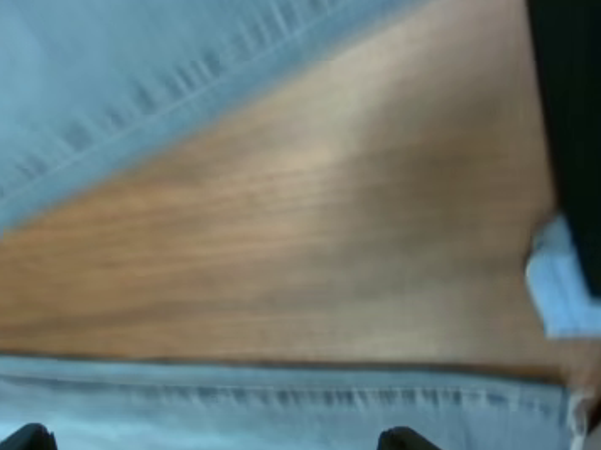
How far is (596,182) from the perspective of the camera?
268 millimetres

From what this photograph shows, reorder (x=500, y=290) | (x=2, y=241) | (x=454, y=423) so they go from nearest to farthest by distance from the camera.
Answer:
(x=500, y=290) < (x=454, y=423) < (x=2, y=241)

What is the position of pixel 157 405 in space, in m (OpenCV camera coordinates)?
(-0.098, 0.125, 0.363)

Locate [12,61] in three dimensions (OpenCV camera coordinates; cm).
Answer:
(-17.4, -10.0, 31.4)

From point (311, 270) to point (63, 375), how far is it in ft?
0.667

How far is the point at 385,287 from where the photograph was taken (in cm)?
31.2

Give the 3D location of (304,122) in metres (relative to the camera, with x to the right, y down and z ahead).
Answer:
(0.001, -0.054, 0.294)

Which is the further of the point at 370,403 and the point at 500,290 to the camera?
the point at 370,403

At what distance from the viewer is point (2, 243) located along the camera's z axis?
350 millimetres

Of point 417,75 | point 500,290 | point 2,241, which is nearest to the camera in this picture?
point 417,75

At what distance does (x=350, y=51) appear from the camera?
0.924 feet

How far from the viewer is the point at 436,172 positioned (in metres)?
0.291

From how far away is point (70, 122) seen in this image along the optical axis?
12.49 inches

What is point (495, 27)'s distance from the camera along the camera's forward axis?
26.9 cm

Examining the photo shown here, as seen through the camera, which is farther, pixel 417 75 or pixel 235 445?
pixel 235 445

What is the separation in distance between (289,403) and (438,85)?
204 mm

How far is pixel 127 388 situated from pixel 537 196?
0.277 meters

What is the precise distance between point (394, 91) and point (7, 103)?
9.05 inches

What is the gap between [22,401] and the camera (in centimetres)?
38.6

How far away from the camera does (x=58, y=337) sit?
0.363 meters

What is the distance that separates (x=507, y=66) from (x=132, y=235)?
0.221 meters

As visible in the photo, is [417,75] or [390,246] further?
[390,246]

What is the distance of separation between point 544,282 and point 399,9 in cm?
15.0
